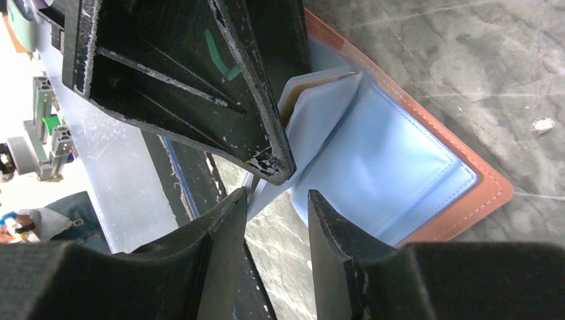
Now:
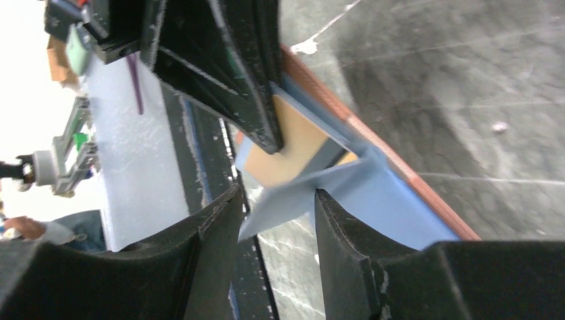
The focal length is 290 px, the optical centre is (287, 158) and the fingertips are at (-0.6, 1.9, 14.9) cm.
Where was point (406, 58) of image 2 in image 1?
[407, 24]
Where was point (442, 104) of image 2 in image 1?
[460, 91]
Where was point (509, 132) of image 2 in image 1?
[557, 132]
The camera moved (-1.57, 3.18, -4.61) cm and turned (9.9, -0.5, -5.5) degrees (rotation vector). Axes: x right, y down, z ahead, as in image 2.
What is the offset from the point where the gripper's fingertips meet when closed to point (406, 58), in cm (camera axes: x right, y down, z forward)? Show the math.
In image 1: (407, 24)
Lens distortion: small
Without the rotation = (407, 24) rotated by (-9.9, 0.5, 5.5) degrees = (412, 92)
Shift in y = 92 - 58 = 34 px
Pixels from centre = 92 - 158 = -66 px
Depth = (focal length · move down - pixels from centre · move ahead) / shift = (290 · 3.18 - (-66) · (-4.61)) / 34 = (922.2 - 304.26) / 34 = 617.94 / 34 = 18.2 cm
Right of the camera = (x - centre x) · depth / focal length = (406 - 287) · 18.2 / 290 = 7.5 cm
Down from the camera = (y - centre y) · depth / focal length = (58 - 158) · 18.2 / 290 = -6.3 cm
Offset = (right, down, depth) - fingertips = (7.5, -6.3, 18.2) - (-0.6, 1.9, 14.9) = (8.1, -8.2, 3.3) cm
Would closing now pinch that exact spot? no
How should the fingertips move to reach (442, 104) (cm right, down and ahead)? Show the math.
In image 1: (460, 91)
Lens distortion: small
Without the rotation = (460, 91) rotated by (-9.9, 0.5, 5.5) degrees = (463, 159)
Shift in y = 159 - 104 = 55 px
Pixels from centre = 159 - 158 = 1 px
Depth = (focal length · move down - pixels from centre · move ahead) / shift = (290 · 3.18 - 1 · (-4.61)) / 55 = (922.2 - (-4.61)) / 55 = 926.81 / 55 = 16.9 cm
Right of the camera = (x - centre x) · depth / focal length = (442 - 287) · 16.9 / 290 = 9.0 cm
Down from the camera = (y - centre y) · depth / focal length = (104 - 158) · 16.9 / 290 = -3.1 cm
Offset = (right, down, depth) - fingertips = (9.0, -3.1, 16.9) - (-0.6, 1.9, 14.9) = (9.6, -5.0, 2.0) cm
Would closing now pinch that exact spot? no
